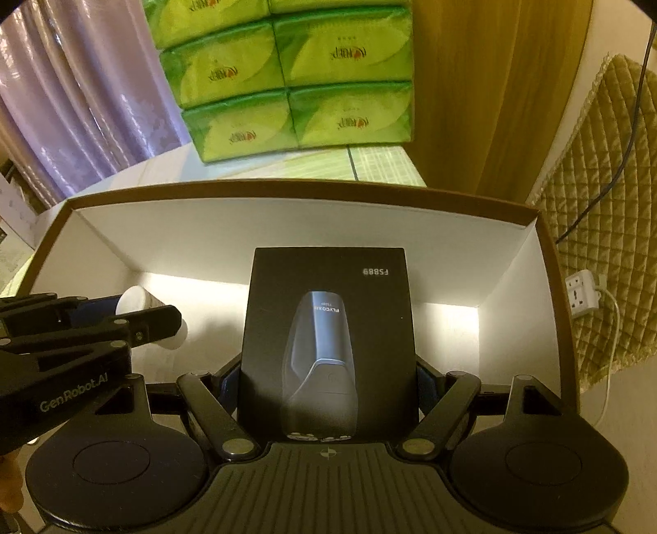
### what depth is the black shaver box @ (329, 329) at
Answer in inches. Format: JSON
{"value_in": 4.9}

### Which is at a greater distance from the camera, the surface at (526, 362) or the surface at (342, 26)? Format: JSON
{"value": "surface at (342, 26)"}

### The surface at (547, 330) is it farther from camera than the surface at (171, 373)? Format: JSON
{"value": false}

### I need to know which is nearer the camera, the surface at (258, 138) or the surface at (375, 84). Format: JSON
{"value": "surface at (375, 84)"}

### In this picture, how far from the camera is the surface at (292, 370)? Answer in inches. Format: JSON
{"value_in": 4.6}

### For the log: distance between the surface at (547, 330) and the black shaver box @ (329, 329)? Answer in inches. Format: JSON
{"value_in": 4.0}

